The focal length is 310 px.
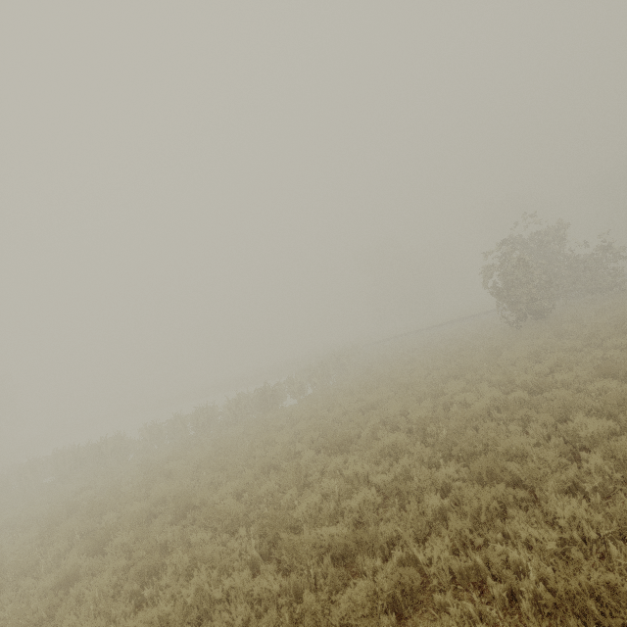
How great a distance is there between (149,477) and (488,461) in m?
12.2

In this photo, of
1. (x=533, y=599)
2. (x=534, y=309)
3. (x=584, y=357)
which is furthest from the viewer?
(x=534, y=309)

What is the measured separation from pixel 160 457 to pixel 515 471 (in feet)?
48.4

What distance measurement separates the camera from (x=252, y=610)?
4484 millimetres

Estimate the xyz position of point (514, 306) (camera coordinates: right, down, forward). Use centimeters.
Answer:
(1219, -44, 1898)

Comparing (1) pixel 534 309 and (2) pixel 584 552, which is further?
(1) pixel 534 309

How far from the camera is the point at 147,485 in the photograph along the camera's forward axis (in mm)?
11273

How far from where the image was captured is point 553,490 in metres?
5.00

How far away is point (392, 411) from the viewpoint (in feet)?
35.9

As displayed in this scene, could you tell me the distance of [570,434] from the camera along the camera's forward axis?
21.6 ft

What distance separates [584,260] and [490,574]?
24456 mm

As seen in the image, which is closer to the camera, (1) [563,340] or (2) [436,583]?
(2) [436,583]

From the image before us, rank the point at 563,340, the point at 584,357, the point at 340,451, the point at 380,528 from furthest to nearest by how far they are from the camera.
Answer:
the point at 563,340 > the point at 584,357 > the point at 340,451 > the point at 380,528

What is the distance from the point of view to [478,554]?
14.0ft

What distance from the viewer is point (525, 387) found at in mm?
9797

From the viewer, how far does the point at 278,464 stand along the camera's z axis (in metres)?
9.88

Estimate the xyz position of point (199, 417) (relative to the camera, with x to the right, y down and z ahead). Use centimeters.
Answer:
(-654, 598, 1795)

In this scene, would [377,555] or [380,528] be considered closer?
[377,555]

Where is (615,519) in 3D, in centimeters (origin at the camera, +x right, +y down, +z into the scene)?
(410, 280, 425)

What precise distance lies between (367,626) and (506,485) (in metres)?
3.59

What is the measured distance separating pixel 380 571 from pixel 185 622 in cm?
287

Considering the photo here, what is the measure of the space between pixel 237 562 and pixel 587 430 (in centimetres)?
692
